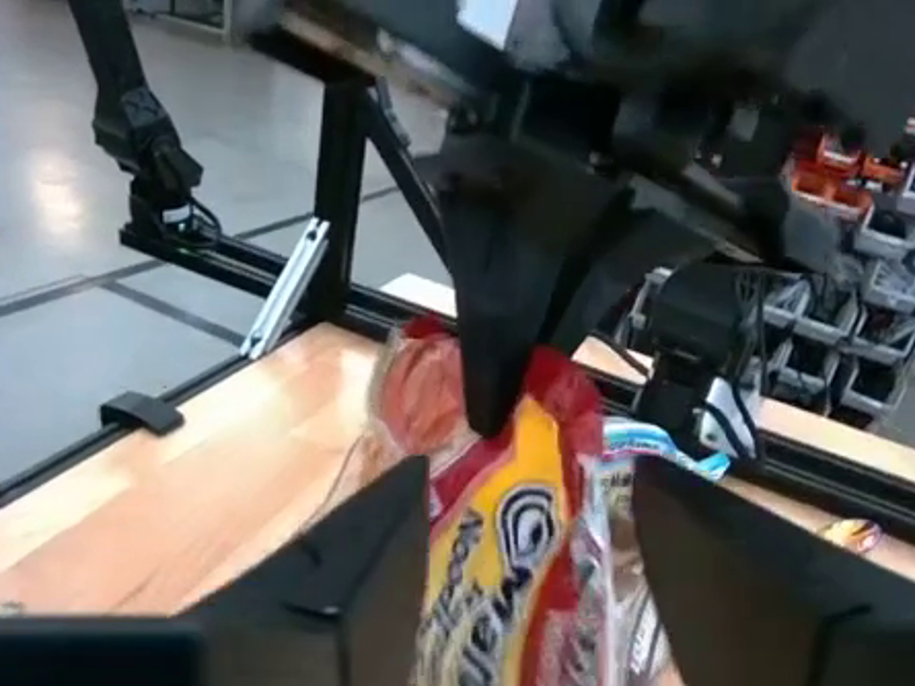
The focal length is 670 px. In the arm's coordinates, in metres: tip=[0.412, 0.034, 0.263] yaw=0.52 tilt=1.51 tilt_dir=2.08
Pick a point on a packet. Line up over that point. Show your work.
Packet: pixel (515, 549)
Going straight down, the gripper lands at: (473, 668)
Gap right in the image ≈ 0.006 m
Gap up in the image ≈ 0.016 m
Image right, in the arm's axes = (cos(yaw), sin(yaw)) = (cos(0.52), sin(0.52)) = (0.868, 0.497)
Image up, in the arm's axes = (-sin(yaw), cos(yaw)) = (-0.497, 0.868)
Move = gap right · image right + gap up · image up = 0.006 · (0.868, 0.497) + 0.016 · (-0.497, 0.868) = (-0.003, 0.017) m
New position = tip + move = (0.412, 0.034) + (-0.003, 0.017) = (0.409, 0.051) m
Length of the move = √((-0.003)² + 0.017²) = 0.017 m
Lined up before the move (within 0.02 m)? 0.017 < 0.02, so yes
